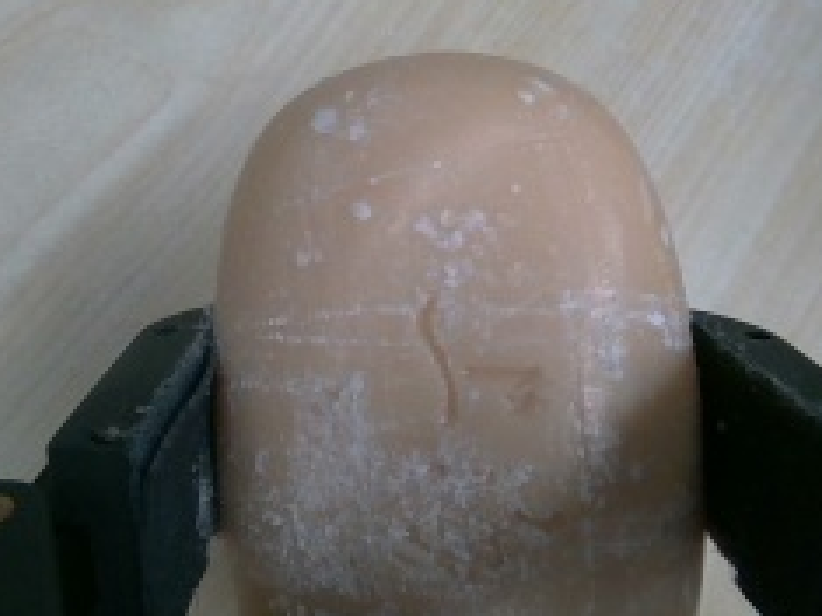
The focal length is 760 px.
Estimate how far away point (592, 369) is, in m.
0.072
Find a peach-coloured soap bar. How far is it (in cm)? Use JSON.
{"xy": [463, 533], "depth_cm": 7.1}
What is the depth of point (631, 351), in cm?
7.4
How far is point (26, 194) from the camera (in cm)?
14.3
